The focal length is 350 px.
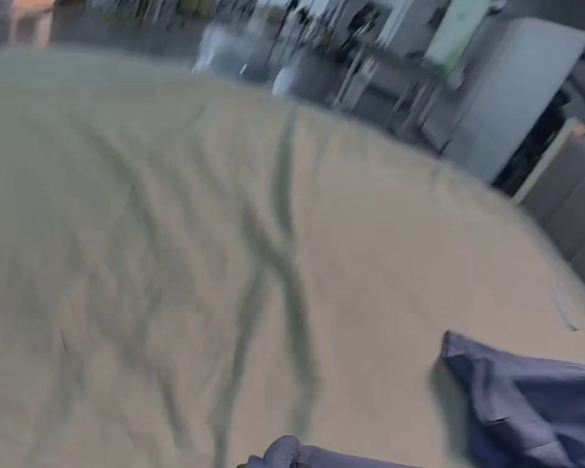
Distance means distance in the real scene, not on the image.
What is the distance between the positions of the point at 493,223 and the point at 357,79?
10.646ft

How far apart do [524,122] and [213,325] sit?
9.914 feet

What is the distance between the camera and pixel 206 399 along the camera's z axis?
19.6 cm

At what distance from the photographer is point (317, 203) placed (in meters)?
0.453

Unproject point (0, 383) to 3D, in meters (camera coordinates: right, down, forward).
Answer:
(-0.176, 0.079, 0.145)

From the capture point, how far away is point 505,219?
0.880 meters

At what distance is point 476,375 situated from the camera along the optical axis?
28.0 centimetres

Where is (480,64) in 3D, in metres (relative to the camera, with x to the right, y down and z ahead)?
(1.966, -1.909, 3.188)

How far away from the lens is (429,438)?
0.769 feet

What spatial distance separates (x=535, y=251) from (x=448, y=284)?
1.862 feet

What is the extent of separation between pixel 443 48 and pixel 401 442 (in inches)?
174.01

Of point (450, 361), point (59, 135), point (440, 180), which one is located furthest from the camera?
point (440, 180)

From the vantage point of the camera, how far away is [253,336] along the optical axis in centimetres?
24.9

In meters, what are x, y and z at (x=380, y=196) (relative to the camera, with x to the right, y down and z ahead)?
(0.144, -0.066, 0.569)

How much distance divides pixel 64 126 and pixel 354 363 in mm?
449

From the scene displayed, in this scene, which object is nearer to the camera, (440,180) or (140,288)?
(140,288)

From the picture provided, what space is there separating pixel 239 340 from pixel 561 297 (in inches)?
30.77

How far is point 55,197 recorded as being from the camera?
28.2cm

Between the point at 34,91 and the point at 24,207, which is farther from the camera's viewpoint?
the point at 34,91

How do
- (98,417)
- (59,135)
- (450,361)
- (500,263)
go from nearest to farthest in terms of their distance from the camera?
1. (98,417)
2. (450,361)
3. (59,135)
4. (500,263)

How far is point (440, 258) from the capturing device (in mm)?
488

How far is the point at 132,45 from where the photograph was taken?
10.356ft

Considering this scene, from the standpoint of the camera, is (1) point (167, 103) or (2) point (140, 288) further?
(1) point (167, 103)
